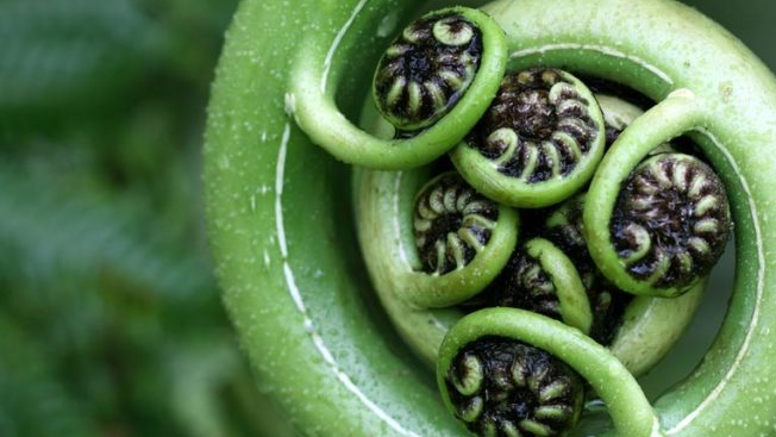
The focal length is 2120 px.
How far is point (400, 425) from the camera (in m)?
0.147
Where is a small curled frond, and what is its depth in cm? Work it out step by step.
Location: (410, 92)
Edges: (317, 143), (505, 43)
Apparent size = √((505 − 317)² + (143 − 43)²) = 213 px
Physical size ≈ 1.4 cm
Depth = focal length × physical size / apparent size = 2120 × 1.4 / 213 = 13.9 cm
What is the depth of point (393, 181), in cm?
14.7
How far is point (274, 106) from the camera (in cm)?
14.8
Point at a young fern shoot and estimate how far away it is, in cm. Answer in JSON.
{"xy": [659, 241], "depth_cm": 13.9}
